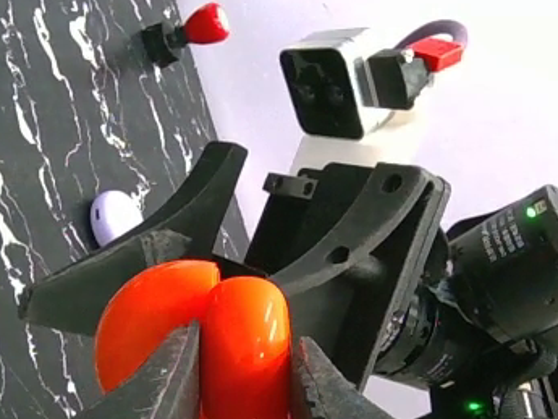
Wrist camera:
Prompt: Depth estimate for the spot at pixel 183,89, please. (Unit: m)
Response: 0.678 metres.

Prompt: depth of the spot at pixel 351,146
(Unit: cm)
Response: 28.1 centimetres.

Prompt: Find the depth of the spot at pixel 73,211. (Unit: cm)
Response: 42.2 centimetres.

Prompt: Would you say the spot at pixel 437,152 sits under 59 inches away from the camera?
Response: Yes.

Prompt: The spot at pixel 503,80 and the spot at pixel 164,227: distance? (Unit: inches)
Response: 20.5 inches.

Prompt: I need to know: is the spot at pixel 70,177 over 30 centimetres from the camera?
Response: Yes.

